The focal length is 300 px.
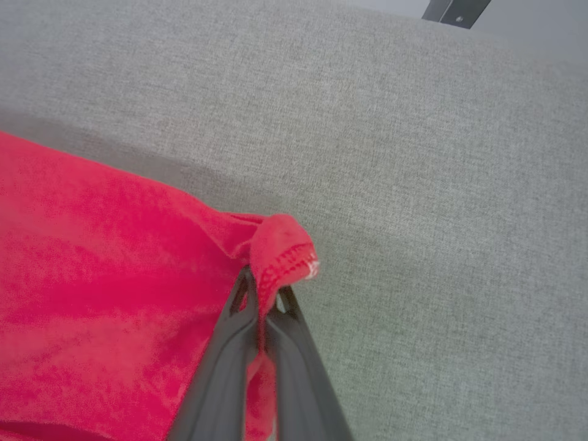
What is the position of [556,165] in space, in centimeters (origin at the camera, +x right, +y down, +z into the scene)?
(16.3, -3.5, 20.2)

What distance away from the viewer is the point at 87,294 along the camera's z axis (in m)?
0.130

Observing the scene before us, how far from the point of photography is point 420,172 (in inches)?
7.33

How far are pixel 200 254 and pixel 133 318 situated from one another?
42 mm

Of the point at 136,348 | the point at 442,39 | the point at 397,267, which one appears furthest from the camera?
the point at 442,39

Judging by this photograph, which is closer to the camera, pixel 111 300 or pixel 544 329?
pixel 111 300

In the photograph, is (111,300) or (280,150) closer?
(111,300)

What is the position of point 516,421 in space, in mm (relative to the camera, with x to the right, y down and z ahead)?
(114, 103, 163)

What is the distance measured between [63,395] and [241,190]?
130 mm

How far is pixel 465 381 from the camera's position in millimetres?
163

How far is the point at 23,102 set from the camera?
0.543 feet

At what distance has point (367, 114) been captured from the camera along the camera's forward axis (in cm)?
19.2

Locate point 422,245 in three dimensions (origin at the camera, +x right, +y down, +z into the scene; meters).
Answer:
(0.070, 0.014, 0.175)

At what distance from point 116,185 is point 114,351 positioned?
76 millimetres

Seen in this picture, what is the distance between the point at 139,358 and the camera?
12.7 cm

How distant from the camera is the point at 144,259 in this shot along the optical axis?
13.4 centimetres

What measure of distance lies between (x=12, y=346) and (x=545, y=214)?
0.953 ft

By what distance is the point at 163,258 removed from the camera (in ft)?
0.443

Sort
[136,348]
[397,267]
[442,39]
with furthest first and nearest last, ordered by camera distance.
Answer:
[442,39] > [397,267] > [136,348]

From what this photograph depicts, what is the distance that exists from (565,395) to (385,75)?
208 mm

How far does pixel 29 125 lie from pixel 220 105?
0.384 ft

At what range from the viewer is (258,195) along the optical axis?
0.169m
